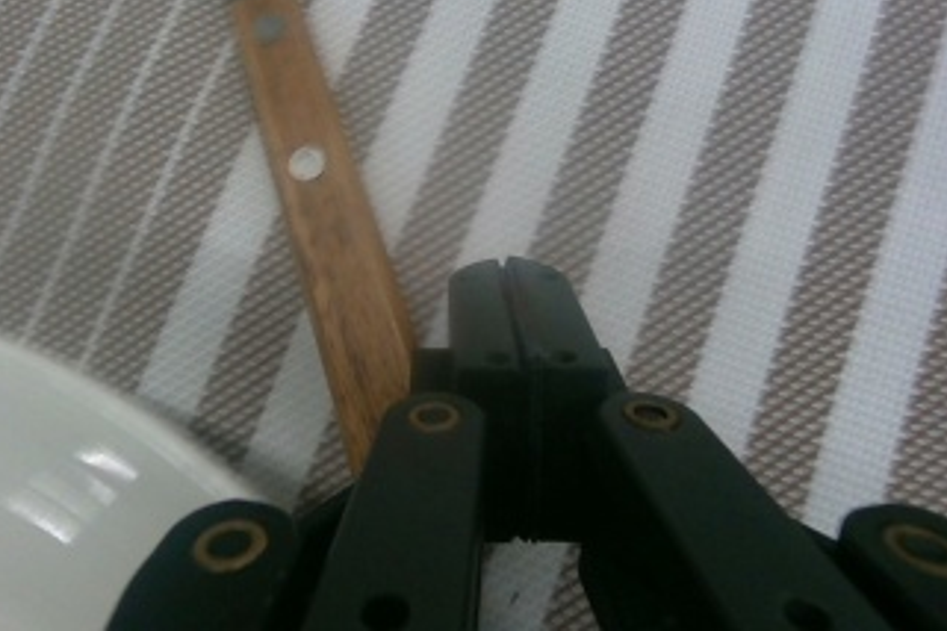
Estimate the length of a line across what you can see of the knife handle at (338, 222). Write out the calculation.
Actual size: about 1.4 cm
Endpoints: (293, 234), (373, 213)
Size in pixels = sqrt((373 - 293)^2 + (234 - 213)^2) = 83 px
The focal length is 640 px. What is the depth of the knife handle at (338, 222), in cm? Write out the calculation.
Distance from the camera = focal length * actual size / size in pixels = 640 * 1.4 / 83 = 10.8 cm
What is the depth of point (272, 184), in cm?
11.9
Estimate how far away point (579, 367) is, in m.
0.07
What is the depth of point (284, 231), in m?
0.12
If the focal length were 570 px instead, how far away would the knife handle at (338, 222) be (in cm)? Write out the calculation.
Distance from the camera = focal length * actual size / size in pixels = 570 * 1.4 / 83 = 9.6 cm
